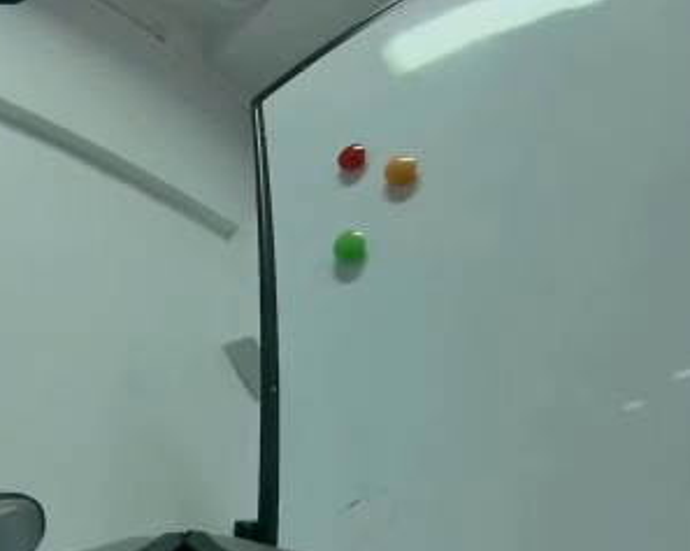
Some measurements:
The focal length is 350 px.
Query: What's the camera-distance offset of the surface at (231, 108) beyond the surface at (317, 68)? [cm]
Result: 123.8 centimeters.
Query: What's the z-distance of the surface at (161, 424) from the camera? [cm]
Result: 77.4 centimeters.
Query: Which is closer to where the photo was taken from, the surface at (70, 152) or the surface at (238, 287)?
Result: The surface at (70, 152).
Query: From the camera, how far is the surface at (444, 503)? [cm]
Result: 19.7 centimeters.
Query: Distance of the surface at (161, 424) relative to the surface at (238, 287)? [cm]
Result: 59.8 centimeters.
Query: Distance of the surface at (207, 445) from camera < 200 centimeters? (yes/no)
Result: Yes.
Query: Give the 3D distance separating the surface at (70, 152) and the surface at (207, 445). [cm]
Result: 102.6 centimeters.
